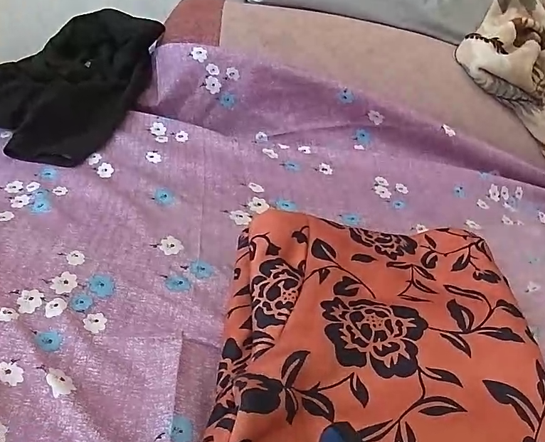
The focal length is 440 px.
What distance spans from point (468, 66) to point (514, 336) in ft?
1.743

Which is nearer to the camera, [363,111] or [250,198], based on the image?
[250,198]

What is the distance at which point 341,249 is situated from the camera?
0.338 metres

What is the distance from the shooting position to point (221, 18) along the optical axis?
65.2 cm

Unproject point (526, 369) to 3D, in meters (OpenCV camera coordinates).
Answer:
(0.182, 0.086, 0.253)

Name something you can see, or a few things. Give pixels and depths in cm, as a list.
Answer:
- black garment (71, 104): 53.9 cm
- folded orange flowered cloth (384, 359): 25.3 cm

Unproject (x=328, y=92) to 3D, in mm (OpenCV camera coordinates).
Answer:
(89, -190, 624)

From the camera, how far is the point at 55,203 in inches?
16.57

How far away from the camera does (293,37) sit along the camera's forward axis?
64.5 cm

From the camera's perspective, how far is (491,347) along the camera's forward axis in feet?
0.871

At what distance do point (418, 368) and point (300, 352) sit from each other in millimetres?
81

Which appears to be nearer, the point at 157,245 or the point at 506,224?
the point at 157,245

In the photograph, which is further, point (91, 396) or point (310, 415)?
point (91, 396)

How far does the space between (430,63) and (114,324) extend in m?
0.635

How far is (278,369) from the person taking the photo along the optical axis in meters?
0.216

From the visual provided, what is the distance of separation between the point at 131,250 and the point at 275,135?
344 mm

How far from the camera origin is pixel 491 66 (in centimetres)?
62.6

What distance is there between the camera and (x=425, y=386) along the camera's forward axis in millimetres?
238
